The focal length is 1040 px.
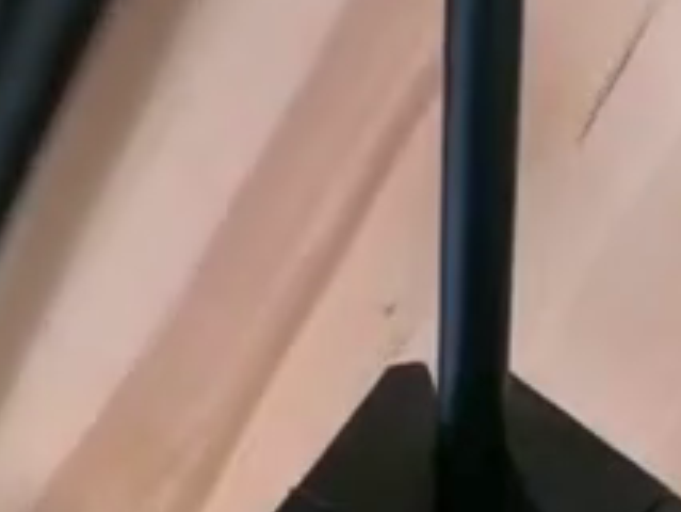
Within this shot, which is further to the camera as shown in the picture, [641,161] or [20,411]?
[20,411]

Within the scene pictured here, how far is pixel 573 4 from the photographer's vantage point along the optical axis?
0.18 meters

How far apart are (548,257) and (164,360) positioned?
0.271ft

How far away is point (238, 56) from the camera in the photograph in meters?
0.20

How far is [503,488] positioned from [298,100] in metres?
0.13

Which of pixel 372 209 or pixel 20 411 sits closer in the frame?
pixel 372 209

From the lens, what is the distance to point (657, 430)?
0.627 ft

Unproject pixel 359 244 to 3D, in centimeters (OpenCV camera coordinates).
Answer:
(0.4, -0.2, 20.1)

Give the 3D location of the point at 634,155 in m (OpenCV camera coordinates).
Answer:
(0.052, -0.018, 0.182)

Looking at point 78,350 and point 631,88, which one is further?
point 78,350

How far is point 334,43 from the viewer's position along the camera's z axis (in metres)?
0.19

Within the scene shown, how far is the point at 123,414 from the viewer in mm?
223

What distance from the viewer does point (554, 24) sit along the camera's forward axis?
7.16 inches

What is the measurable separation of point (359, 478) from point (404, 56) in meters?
0.12

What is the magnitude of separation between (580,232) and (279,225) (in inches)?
2.28

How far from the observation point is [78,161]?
21.3 centimetres

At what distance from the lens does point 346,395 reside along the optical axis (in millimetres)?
208
